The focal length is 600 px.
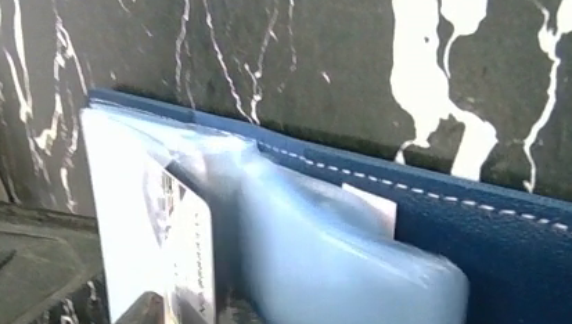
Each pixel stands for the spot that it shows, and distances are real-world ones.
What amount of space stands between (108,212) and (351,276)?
97mm

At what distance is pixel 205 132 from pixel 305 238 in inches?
1.86

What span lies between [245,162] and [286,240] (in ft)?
0.072

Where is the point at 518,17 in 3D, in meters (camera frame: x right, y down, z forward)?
(0.032, -0.020, 0.090)

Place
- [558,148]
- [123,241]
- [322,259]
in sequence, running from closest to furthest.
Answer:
[558,148] < [322,259] < [123,241]

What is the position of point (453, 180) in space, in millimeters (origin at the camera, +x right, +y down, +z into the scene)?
(27, 3, 101)

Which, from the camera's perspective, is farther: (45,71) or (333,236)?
(45,71)

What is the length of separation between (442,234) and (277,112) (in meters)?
0.046

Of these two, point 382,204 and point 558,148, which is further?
point 382,204

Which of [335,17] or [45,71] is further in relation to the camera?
[45,71]

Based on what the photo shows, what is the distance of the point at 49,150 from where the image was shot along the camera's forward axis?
24.7 cm

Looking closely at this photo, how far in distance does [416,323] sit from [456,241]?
1.5 cm

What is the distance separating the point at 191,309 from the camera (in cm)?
14.4

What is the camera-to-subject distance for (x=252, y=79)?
136mm

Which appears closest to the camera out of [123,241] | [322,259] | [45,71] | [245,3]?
[322,259]

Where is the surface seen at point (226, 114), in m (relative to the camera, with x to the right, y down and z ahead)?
(-0.015, -0.011, 0.146)

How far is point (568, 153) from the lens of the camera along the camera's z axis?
88 mm

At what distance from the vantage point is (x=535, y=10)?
8.8 centimetres

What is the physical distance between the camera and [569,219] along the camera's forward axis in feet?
0.288

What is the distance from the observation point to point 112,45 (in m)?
0.183

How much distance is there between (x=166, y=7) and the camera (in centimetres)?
15.6

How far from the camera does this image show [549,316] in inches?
3.63

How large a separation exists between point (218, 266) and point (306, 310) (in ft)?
0.087
